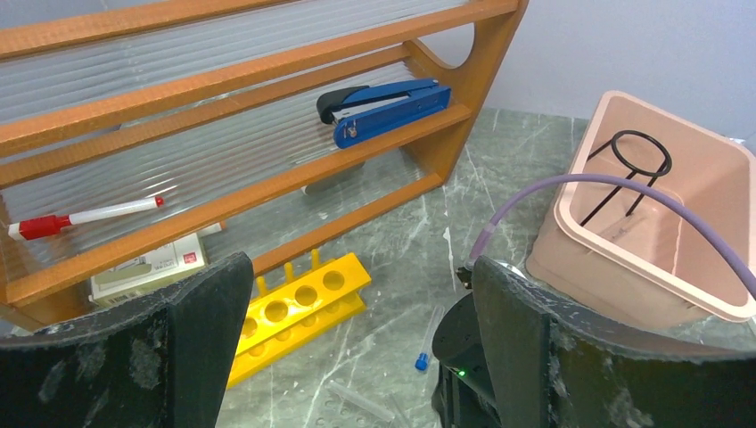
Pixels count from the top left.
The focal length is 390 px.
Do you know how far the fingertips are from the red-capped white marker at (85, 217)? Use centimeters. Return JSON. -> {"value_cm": 30.0}
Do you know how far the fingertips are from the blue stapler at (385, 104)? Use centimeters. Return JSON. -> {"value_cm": 29.8}
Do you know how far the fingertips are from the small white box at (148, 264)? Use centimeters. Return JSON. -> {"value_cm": 36.5}
